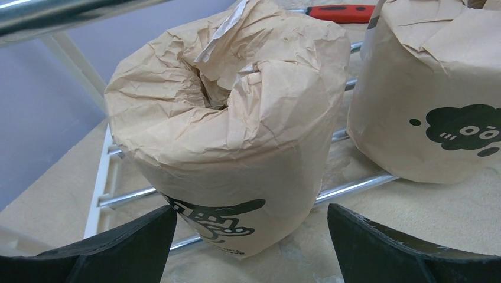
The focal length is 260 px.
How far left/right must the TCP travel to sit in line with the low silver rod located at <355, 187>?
8.9 cm to the right

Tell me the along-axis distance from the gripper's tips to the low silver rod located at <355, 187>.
5.3 cm

